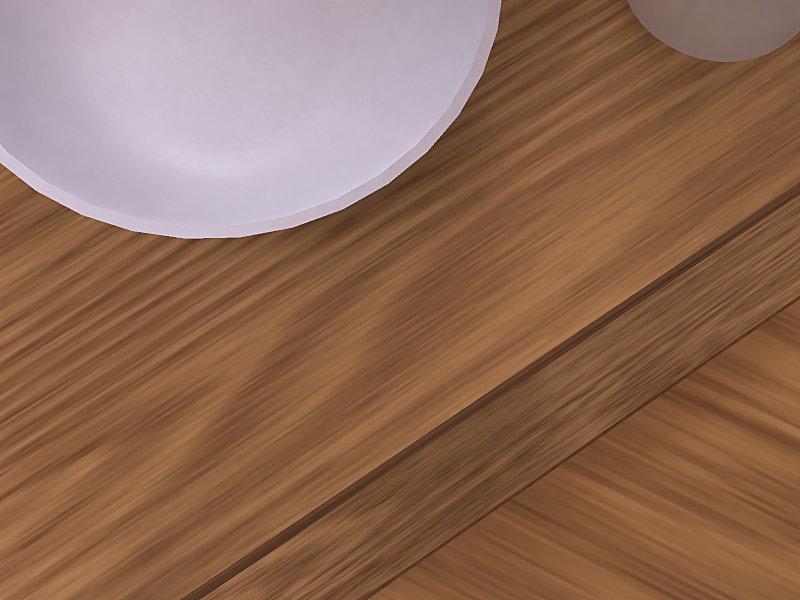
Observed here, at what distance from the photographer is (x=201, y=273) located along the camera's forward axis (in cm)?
35.4

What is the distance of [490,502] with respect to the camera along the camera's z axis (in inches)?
24.45

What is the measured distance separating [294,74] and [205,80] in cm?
2.4

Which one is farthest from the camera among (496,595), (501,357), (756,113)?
(496,595)

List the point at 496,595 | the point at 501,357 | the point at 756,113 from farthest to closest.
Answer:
the point at 496,595
the point at 756,113
the point at 501,357

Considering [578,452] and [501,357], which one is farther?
[578,452]

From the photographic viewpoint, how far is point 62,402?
13.49 inches

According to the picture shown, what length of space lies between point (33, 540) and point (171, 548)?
0.033m

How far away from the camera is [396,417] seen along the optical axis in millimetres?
344

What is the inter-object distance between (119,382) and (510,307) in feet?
0.328

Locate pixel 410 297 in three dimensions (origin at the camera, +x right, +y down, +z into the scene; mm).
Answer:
(3, -1, 354)

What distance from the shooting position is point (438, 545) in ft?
2.016

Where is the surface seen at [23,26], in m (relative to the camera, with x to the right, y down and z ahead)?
(-0.097, -0.070, 0.356)

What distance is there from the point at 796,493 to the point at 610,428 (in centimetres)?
9.2

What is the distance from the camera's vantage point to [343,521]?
2.023 ft

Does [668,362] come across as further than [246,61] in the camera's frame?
Yes

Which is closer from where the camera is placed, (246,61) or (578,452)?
(246,61)

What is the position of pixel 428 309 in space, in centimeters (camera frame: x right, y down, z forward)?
(0.7, 0.2, 35.3)

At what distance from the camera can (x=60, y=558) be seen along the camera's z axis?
331 mm

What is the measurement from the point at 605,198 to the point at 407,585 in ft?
1.015

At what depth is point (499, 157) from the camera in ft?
1.202

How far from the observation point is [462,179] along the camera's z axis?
36.4 cm

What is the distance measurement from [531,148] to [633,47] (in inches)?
1.65
